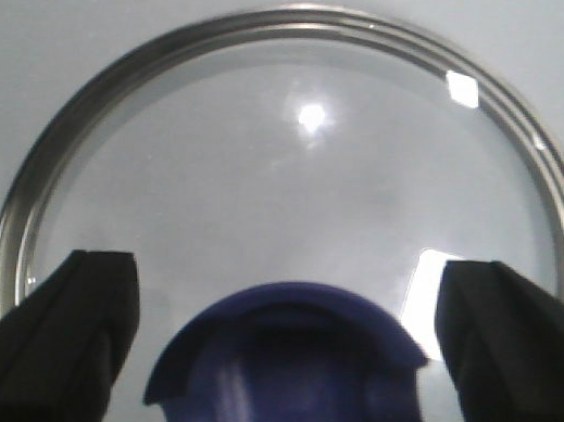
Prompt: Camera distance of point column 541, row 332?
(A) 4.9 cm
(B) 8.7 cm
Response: B

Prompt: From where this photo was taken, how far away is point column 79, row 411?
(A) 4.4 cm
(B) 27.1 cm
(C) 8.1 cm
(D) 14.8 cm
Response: C

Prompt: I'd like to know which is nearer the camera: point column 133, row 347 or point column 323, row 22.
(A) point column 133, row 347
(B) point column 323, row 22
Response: B

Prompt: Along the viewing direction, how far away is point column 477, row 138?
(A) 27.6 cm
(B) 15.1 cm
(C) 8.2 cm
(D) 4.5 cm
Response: B

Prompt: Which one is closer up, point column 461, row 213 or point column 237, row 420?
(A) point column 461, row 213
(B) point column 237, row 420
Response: B

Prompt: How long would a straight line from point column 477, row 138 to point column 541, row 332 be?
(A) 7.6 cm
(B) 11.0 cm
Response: A

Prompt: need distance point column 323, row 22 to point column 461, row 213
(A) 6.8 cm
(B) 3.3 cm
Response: A

